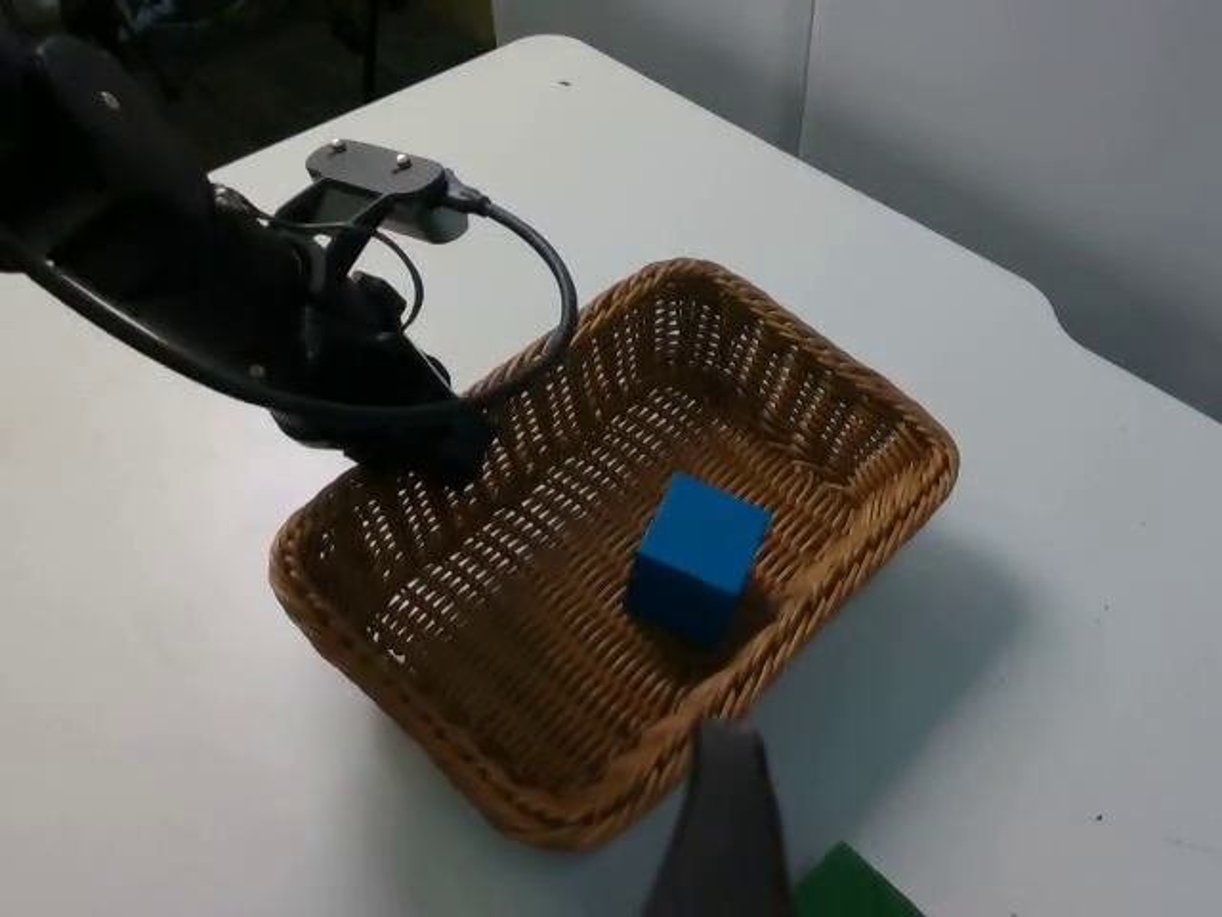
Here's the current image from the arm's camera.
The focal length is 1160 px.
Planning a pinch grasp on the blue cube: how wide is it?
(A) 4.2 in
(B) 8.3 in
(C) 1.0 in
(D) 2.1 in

(D) 2.1 in

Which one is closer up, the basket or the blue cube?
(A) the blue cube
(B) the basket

(A) the blue cube

